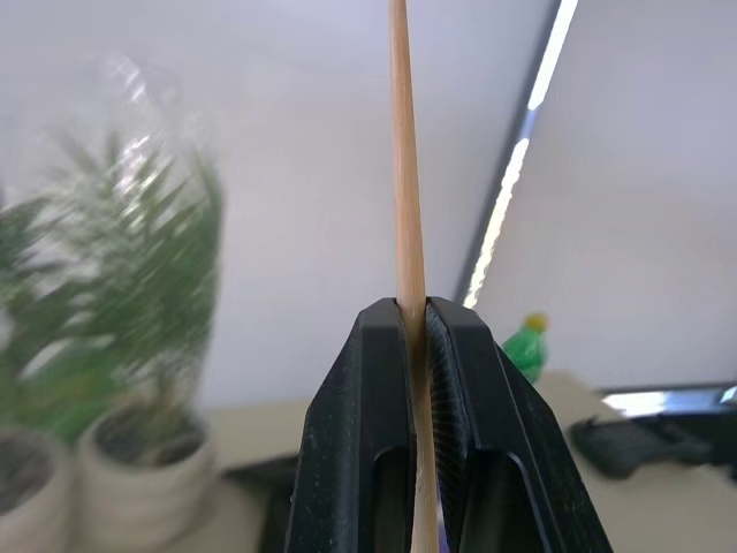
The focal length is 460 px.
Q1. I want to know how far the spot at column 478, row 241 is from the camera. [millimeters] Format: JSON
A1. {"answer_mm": 908}

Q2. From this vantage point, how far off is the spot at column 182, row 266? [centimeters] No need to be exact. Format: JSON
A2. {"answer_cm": 32}

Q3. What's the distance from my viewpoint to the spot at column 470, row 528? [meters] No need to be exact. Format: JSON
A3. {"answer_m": 0.06}

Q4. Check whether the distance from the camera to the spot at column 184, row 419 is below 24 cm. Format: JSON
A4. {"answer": false}

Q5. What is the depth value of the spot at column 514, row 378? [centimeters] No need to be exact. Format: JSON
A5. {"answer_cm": 7}

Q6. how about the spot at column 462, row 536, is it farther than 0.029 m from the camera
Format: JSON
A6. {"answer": true}

